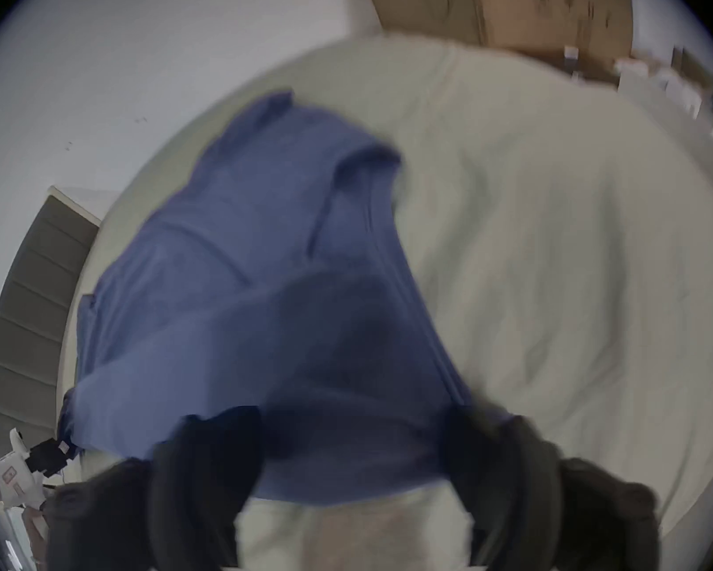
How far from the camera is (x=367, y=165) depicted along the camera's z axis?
23.0cm

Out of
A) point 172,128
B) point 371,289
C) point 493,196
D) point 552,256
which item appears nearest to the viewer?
point 552,256

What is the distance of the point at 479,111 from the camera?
0.18 metres

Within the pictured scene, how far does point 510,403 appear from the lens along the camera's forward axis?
0.294ft

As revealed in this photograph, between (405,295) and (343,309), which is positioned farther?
(343,309)

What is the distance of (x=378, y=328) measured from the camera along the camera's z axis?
16.0cm

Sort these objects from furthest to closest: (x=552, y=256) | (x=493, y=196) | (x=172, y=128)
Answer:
(x=172, y=128) → (x=493, y=196) → (x=552, y=256)

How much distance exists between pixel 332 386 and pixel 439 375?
0.220 feet

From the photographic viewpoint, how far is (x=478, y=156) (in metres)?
0.16

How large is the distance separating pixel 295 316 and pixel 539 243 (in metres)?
0.17

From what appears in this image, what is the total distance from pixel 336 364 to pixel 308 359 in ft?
0.07

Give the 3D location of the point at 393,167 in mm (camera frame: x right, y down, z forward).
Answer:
(30, -94, 185)

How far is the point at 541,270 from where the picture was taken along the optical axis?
110 mm

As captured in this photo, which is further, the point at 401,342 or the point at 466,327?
the point at 401,342

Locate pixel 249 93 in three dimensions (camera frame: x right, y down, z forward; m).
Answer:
(-0.264, -0.490, 0.479)

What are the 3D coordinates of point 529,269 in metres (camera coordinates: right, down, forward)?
(0.091, -0.010, 0.113)

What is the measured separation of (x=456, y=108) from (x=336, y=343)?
237 millimetres

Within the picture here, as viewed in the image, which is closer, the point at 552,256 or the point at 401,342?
the point at 552,256

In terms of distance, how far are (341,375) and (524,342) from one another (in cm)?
10.8

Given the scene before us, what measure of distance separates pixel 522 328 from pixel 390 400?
8.4 centimetres

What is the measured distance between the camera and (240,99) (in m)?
0.48

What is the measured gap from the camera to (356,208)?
211 millimetres

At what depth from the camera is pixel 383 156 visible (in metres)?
0.21
